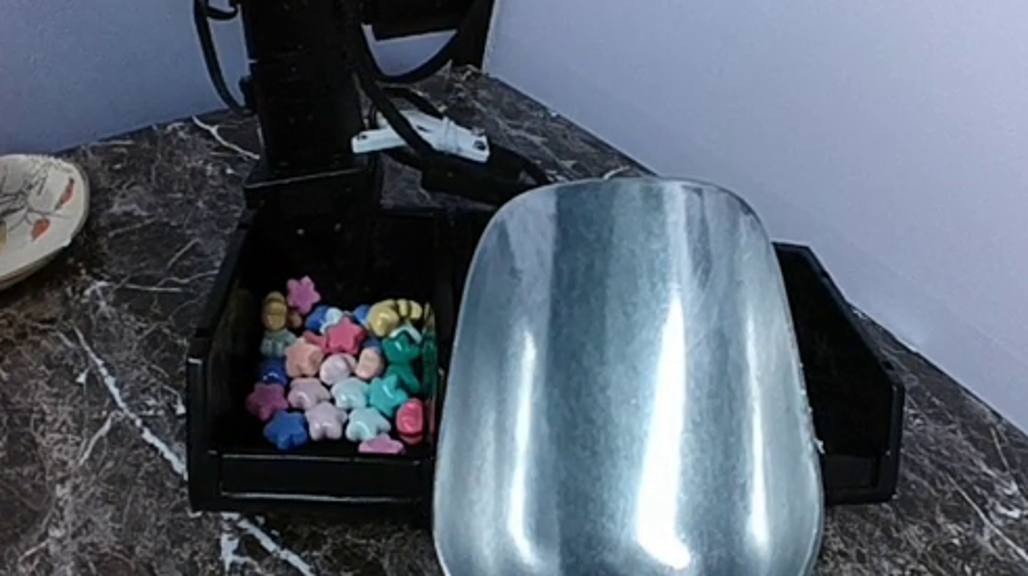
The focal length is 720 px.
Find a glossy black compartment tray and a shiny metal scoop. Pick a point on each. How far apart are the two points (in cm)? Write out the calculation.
Glossy black compartment tray: pixel (414, 255), depth ~ 39.2 cm
Shiny metal scoop: pixel (627, 468), depth ~ 11.5 cm
Offset across the image ~ 13.9 cm
Depth offset = 39.2 - 11.5 = 27.7 cm
Total distance = sqrt(offset across the image**2 + depth offset**2) = sqrt(13.9**2 + 27.7**2) = 31.0 cm
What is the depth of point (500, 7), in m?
0.799
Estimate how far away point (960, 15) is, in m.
0.473
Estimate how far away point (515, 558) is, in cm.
10.3
